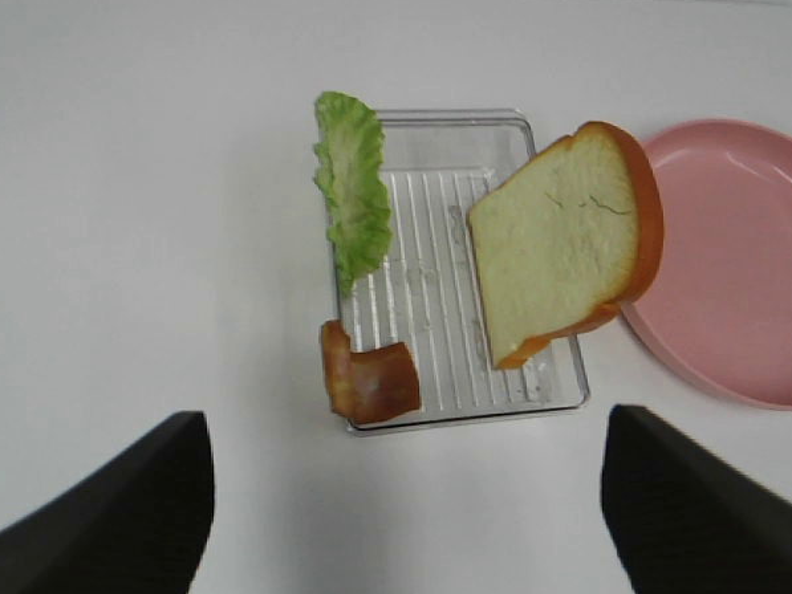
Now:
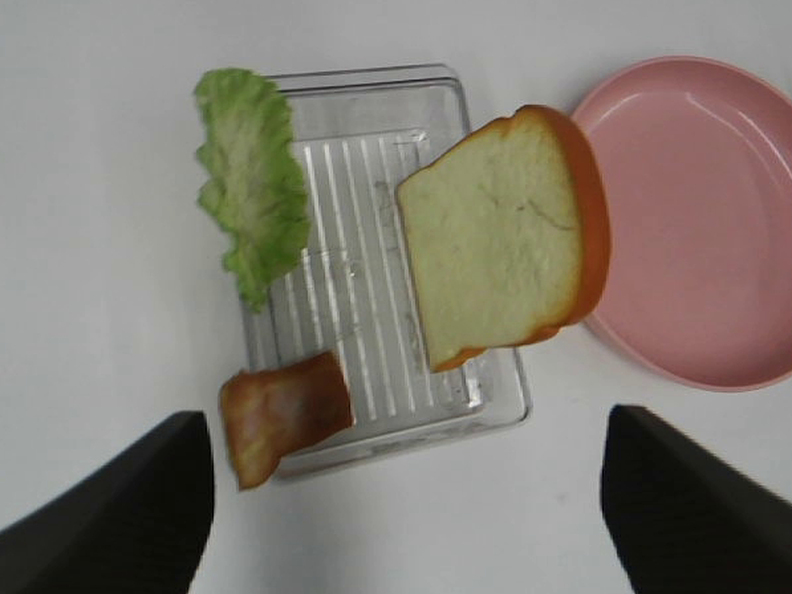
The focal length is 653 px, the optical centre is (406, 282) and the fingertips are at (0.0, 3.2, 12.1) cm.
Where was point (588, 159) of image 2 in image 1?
[643, 160]
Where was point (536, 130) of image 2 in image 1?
[597, 139]
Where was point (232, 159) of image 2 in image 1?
[336, 167]
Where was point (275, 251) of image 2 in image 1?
[361, 253]
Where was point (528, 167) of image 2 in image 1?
[590, 169]
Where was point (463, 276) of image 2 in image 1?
[528, 274]
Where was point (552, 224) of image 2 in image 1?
[611, 212]
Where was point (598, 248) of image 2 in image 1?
[654, 229]
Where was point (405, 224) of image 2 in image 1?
[474, 241]
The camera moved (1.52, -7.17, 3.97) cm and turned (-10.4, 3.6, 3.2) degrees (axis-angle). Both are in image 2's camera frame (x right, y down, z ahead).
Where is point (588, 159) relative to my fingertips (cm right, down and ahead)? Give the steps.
Match in image 1: (643, 160)
Lens distortion: small
Corrected for the turn = (643, 160) rotated by (10.4, -3.6, -3.2) degrees = (598, 23)
Shift in y = 23 - 159 = -136 px
Pixels from centre = 23 - 282 = -259 px
Depth = (focal length * move down - pixels from centre * move ahead) / shift = (653 * (-7.17) - (-259) * 3.97) / (-136) = (-4682.01 - (-1028.23)) / (-136) = -3653.78 / (-136) = 26.9 cm
Right of the camera = (x - centre x) * depth / focal length = (588 - 406) * 26.9 / 653 = 7.5 cm
Down from the camera = (y - centre y) * depth / focal length = (159 - 282) * 26.9 / 653 = -5.1 cm
From the fingertips = (right, down, depth) - fingertips = (7.5, -5.1, 26.9) - (0.0, 3.2, 12.1) = (7.5, -8.3, 14.8) cm
Between the fingers? no
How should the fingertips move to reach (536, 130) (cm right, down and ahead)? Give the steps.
Match in image 1: (597, 139)
Lens distortion: small
Corrected for the turn = (597, 139) rotated by (10.4, -3.6, -3.2) degrees = (551, 2)
Shift in y = 2 - 130 = -128 px
Pixels from centre = 2 - 282 = -280 px
Depth = (focal length * move down - pixels from centre * move ahead) / shift = (653 * (-7.17) - (-280) * 3.97) / (-128) = (-4682.01 - (-1111.6)) / (-128) = -3570.41 / (-128) = 27.9 cm
Right of the camera = (x - centre x) * depth / focal length = (536 - 406) * 27.9 / 653 = 5.6 cm
Down from the camera = (y - centre y) * depth / focal length = (130 - 282) * 27.9 / 653 = -6.5 cm
From the fingertips = (right, down, depth) - fingertips = (5.6, -6.5, 27.9) - (0.0, 3.2, 12.1) = (5.6, -9.7, 15.8) cm
Between the fingers? no
